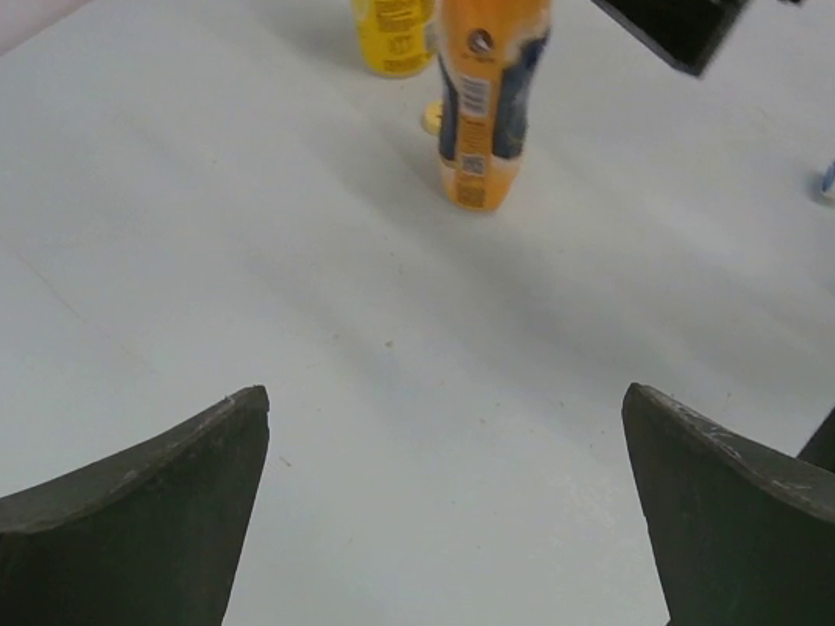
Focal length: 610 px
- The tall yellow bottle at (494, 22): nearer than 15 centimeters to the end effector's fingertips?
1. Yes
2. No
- 2
